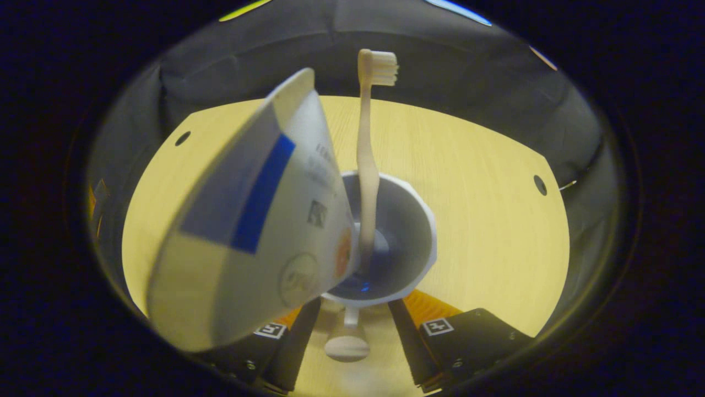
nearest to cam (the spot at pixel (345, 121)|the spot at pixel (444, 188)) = The spot at pixel (444, 188)
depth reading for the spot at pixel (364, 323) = 14 cm
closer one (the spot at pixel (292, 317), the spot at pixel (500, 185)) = The spot at pixel (292, 317)
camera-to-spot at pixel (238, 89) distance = 33 cm
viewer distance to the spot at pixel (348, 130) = 26 cm
